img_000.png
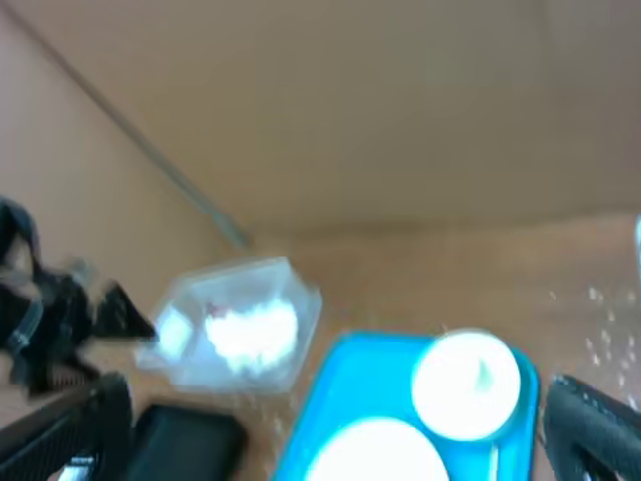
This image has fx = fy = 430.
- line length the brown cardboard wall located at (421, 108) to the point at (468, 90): 6.8 cm.
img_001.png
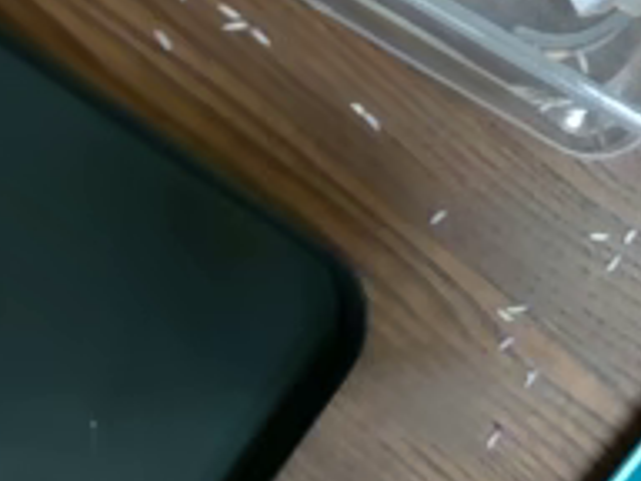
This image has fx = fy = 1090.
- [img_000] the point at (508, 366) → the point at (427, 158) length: 31.0 cm.
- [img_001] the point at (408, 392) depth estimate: 34.3 cm.
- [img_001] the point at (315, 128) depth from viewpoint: 33.9 cm.
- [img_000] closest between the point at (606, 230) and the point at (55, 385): The point at (55, 385).
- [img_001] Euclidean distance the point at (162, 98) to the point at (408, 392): 11.6 cm.
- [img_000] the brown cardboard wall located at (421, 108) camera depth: 56.2 cm.
